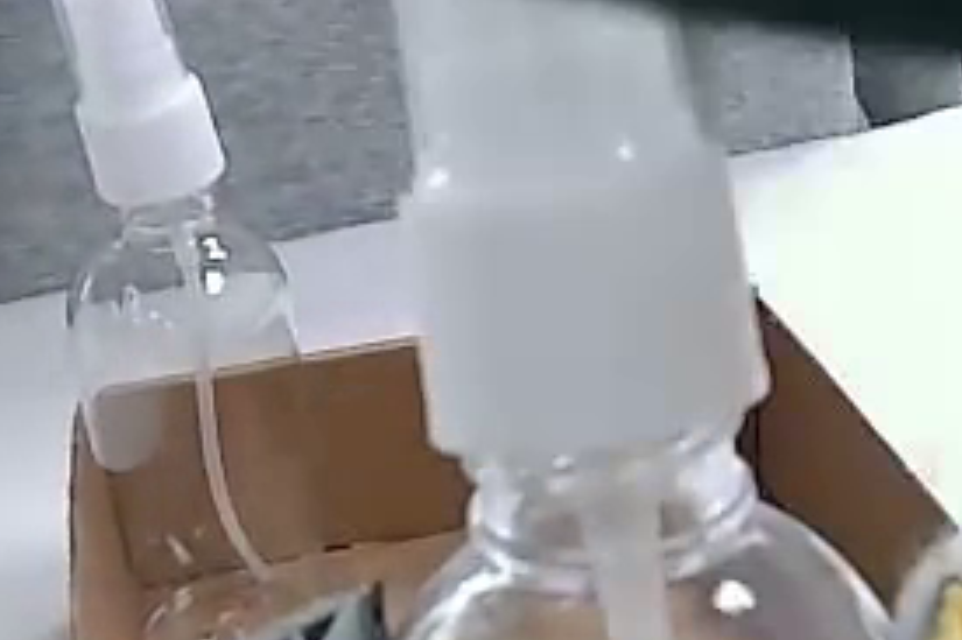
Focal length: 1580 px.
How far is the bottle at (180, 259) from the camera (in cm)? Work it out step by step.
Physical size ≈ 3.9 cm
Opposite edges: (85, 266), (274, 254)
Size in pixels = sqrt((274 - 85)^2 + (266 - 254)^2) = 189 px
Depth = focal length * physical size / size in pixels = 1580 * 3.9 / 189 = 32.6 cm
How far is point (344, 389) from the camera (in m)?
0.36
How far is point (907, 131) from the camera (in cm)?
61.3
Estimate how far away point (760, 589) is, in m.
0.11
